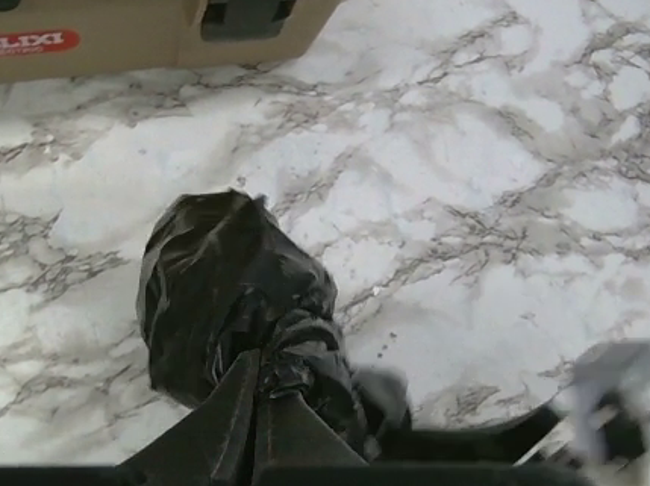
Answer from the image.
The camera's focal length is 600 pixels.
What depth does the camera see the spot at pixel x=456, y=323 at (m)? approx. 0.484 m
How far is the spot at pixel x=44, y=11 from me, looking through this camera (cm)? approx. 32.9 cm
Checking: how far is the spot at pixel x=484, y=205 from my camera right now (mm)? approx. 512 mm
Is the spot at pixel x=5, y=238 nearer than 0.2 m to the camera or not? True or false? false
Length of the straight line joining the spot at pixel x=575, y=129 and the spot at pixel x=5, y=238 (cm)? approx. 48.3 cm
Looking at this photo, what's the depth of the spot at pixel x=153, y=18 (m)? approx. 0.365 m
